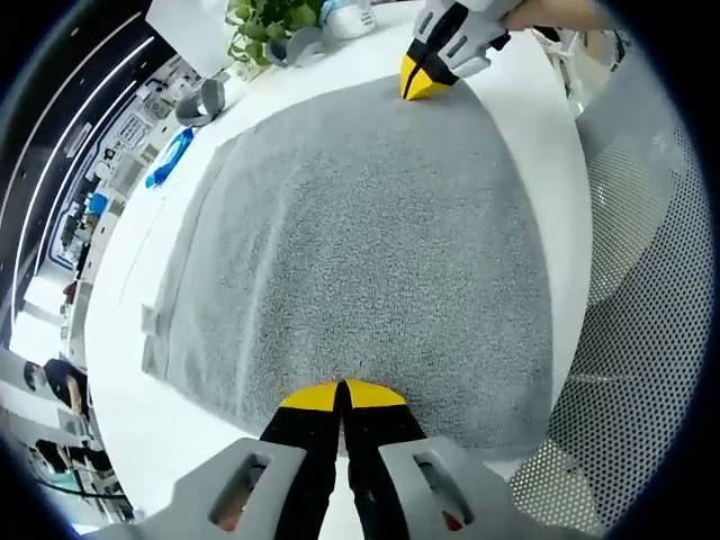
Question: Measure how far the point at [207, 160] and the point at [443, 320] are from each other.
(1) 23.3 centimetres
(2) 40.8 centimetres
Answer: (2)

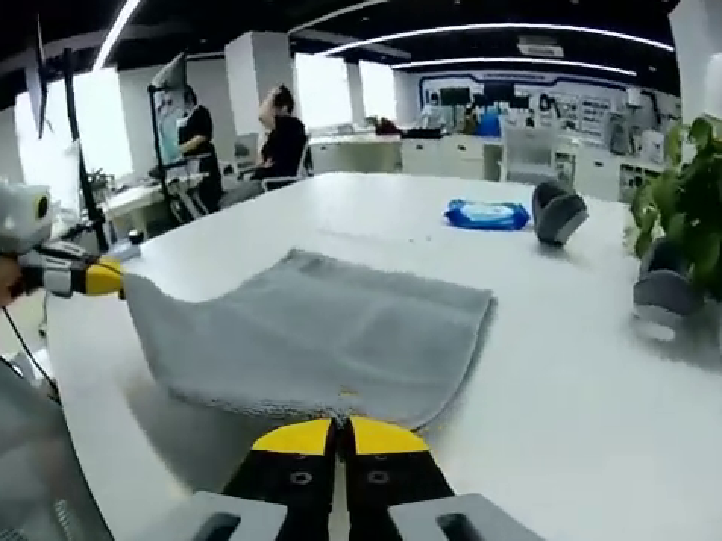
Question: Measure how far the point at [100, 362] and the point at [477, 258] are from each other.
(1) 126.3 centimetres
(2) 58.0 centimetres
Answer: (2)

